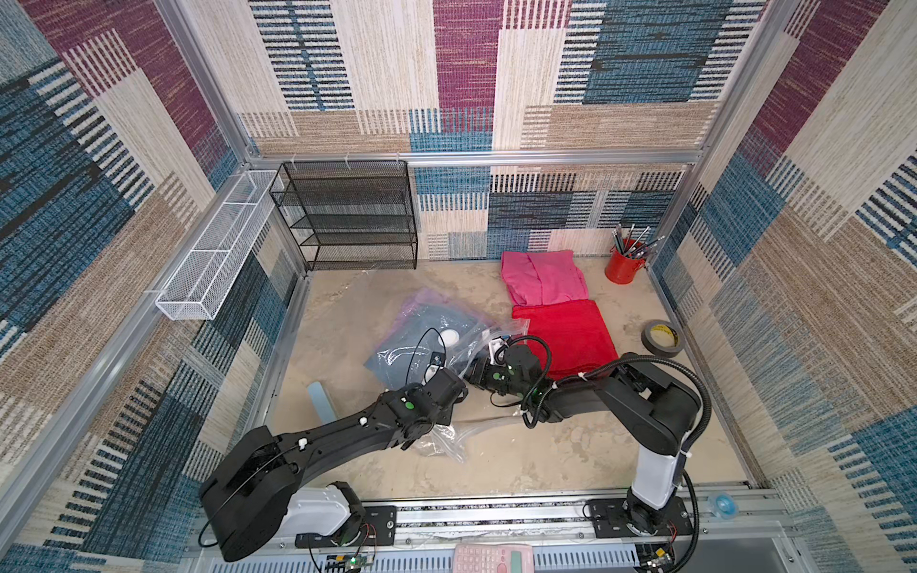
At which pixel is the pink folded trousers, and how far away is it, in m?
(534, 277), 1.106 m
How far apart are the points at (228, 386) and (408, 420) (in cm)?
55.5
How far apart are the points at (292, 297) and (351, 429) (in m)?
0.813
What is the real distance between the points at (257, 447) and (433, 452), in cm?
46.4
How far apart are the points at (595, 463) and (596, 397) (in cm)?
37.9
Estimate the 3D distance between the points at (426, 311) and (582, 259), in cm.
60.7
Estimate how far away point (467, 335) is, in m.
0.881
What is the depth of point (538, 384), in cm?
75.0
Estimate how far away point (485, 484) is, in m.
0.800
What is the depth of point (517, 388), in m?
0.777
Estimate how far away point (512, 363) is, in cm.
72.4
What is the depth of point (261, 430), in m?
0.458
